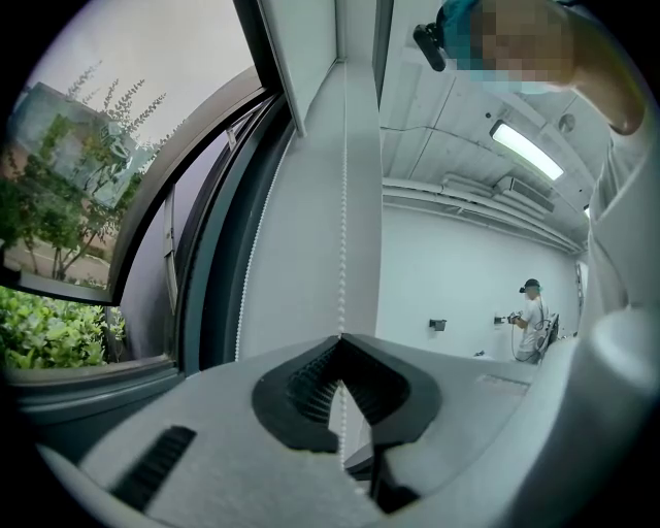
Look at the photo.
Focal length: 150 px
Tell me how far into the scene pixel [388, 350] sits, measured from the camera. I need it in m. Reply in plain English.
Its depth is about 0.08 metres.

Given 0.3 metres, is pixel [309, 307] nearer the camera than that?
Yes

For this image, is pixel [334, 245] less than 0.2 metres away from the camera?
No

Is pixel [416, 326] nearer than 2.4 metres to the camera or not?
Yes

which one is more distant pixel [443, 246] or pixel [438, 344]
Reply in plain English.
pixel [443, 246]

